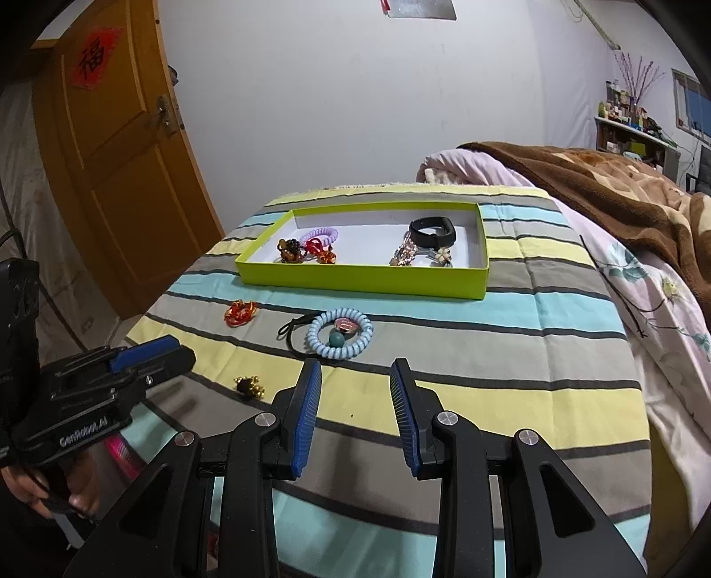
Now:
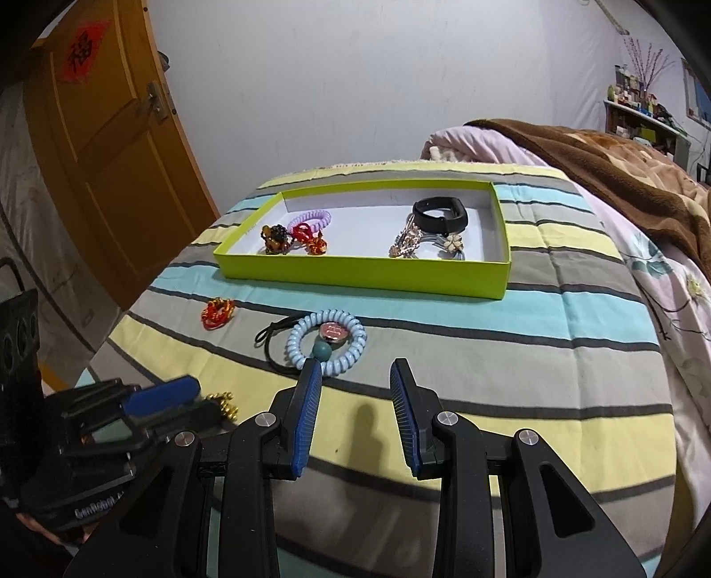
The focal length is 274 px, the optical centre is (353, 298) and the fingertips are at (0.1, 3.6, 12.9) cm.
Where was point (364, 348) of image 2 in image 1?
[371, 337]
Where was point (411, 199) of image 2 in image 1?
[408, 218]
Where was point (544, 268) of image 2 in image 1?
[520, 275]
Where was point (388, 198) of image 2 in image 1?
[388, 218]
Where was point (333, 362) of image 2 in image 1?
[347, 347]
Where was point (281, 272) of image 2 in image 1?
[297, 279]
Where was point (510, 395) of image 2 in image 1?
[490, 371]
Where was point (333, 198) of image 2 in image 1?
[339, 216]
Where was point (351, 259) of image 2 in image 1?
[357, 268]
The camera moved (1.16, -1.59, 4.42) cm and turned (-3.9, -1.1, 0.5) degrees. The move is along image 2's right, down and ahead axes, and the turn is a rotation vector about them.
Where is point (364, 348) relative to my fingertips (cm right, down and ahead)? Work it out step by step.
Match in image 1: (371, 337)
Lens distortion: small
With the camera's turn undone = (371, 337) rotated by (3.9, 1.1, -0.5) degrees = (376, 318)
Parallax in y = 318 − 348 = -30 px
Pixels from centre = 318 − 298 = 20 px
Depth = (focal length × move down − pixels from centre × move ahead) / parallax = (274 × (-1.59) − 20 × 4.42) / (-30) = (-435.66 − 88.4) / (-30) = -524.06 / (-30) = 17.5 cm
Right of the camera = (x − centre x) × depth / focal length = (364 − 353) × 17.5 / 274 = 0.7 cm
Down from the camera = (y − centre y) × depth / focal length = (348 − 298) × 17.5 / 274 = 3.2 cm
From the fingertips = (right, down, depth) − fingertips = (0.7, 3.2, 17.5) − (0.1, 3.6, 12.9) = (0.6, -0.4, 4.6) cm
Between the fingers? no
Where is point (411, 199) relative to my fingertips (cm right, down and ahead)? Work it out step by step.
Match in image 1: (408, 218)
Lens distortion: small
With the camera's turn undone = (408, 218) rotated by (3.9, 1.1, -0.5) degrees = (414, 196)
Parallax in x = 414 − 411 = 3 px, too small to triangulate
Depth by eye ≈ 30.0 cm
Right of the camera ≈ 6.8 cm
Down from the camera ≈ -11.6 cm
From the fingertips = (right, down, depth) − fingertips = (6.8, -11.6, 30.0) − (0.1, 3.6, 12.9) = (6.7, -15.2, 17.1) cm
Between the fingers? no
